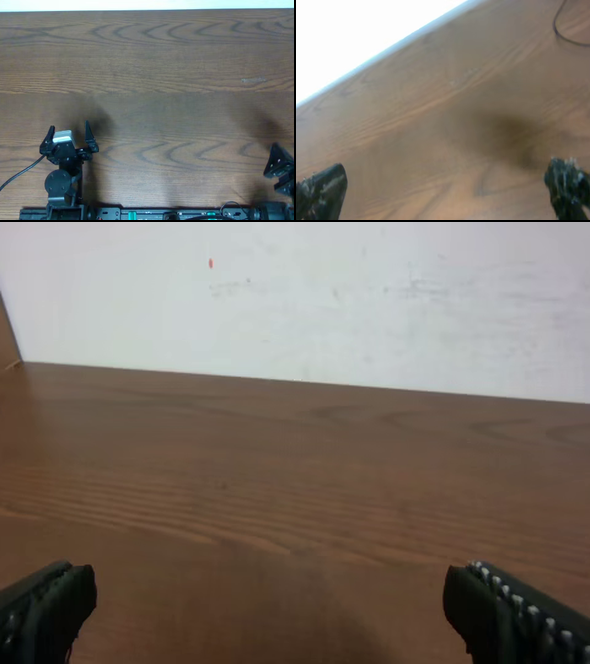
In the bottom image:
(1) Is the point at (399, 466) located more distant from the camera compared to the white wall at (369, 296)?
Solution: no
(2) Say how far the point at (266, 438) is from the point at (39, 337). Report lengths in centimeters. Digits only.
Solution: 45.0
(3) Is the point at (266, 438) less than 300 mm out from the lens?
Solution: no
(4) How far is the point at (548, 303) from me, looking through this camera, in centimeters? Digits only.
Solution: 52.8
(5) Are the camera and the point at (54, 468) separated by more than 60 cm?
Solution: no
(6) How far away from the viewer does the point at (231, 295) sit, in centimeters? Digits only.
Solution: 56.5
